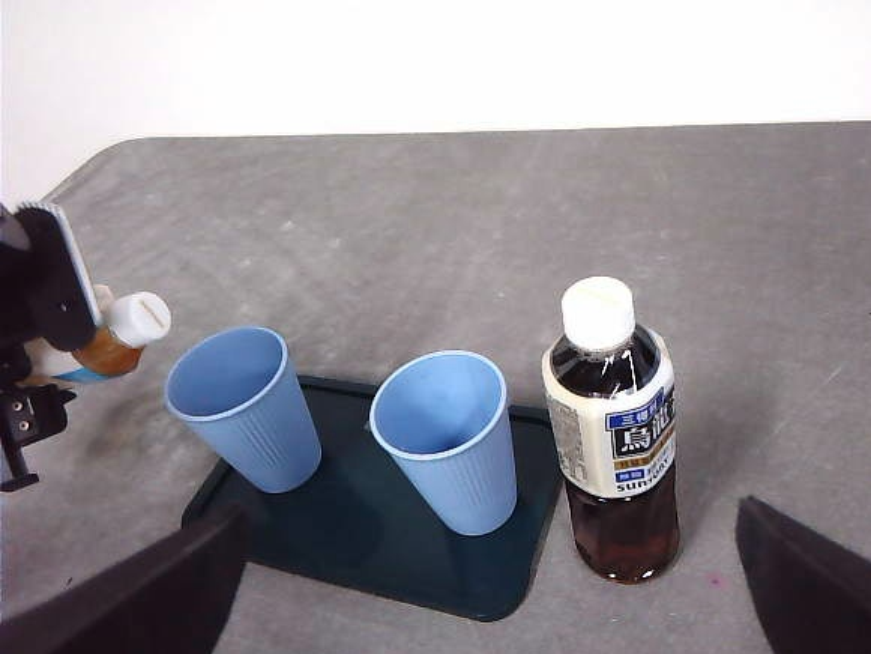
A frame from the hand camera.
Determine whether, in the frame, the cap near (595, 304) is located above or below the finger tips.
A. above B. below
A
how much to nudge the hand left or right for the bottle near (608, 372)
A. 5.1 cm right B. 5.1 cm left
A
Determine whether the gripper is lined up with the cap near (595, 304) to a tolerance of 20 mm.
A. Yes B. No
B
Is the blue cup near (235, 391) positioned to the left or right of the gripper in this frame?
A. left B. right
A
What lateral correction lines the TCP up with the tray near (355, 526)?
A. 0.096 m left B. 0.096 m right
A
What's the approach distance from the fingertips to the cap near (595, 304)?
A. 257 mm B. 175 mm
B
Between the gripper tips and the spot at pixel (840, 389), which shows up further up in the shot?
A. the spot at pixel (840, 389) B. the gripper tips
A
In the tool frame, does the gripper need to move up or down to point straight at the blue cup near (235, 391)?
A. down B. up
A
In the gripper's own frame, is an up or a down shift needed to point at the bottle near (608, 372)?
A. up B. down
B
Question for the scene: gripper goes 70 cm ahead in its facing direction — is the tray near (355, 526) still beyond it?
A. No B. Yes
A
